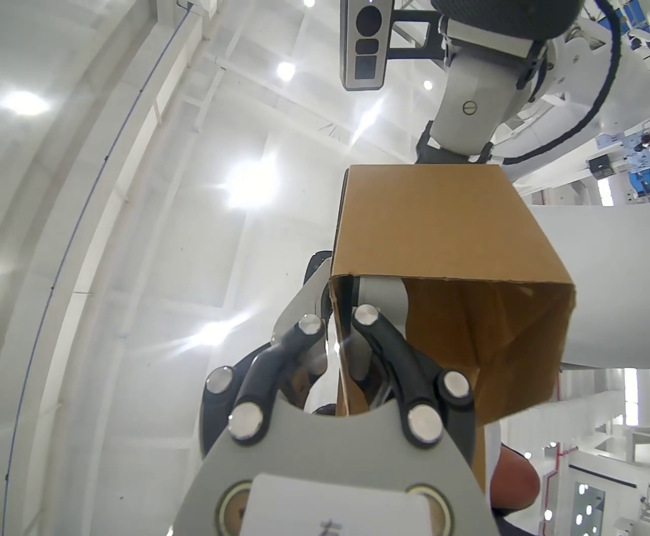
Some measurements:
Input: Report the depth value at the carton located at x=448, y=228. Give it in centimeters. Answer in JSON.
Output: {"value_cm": 10.4}
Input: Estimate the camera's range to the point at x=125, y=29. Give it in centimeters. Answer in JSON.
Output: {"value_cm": 279.3}
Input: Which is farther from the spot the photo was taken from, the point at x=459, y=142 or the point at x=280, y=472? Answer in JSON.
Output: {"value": "point at x=459, y=142"}
